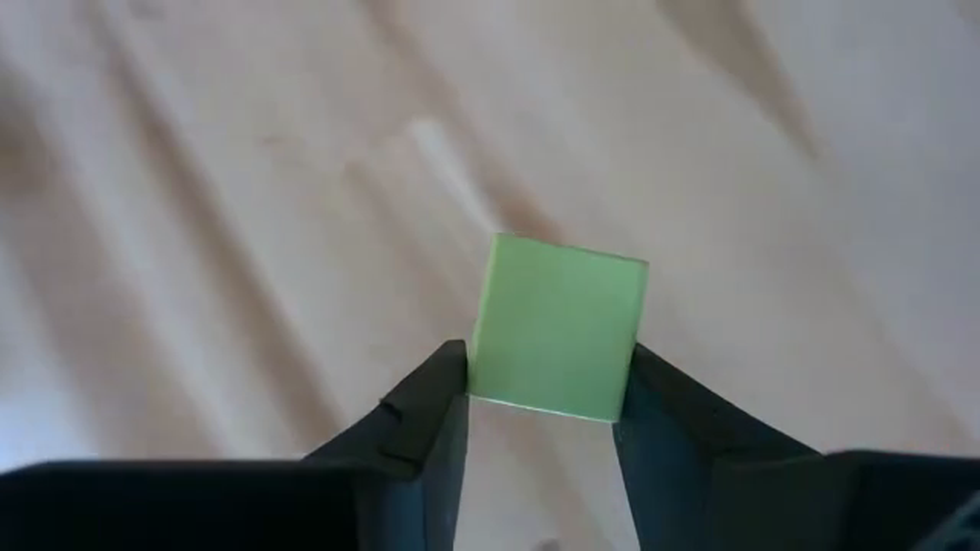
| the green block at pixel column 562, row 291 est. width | 2.9 cm |
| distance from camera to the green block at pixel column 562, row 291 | 9.1 cm |
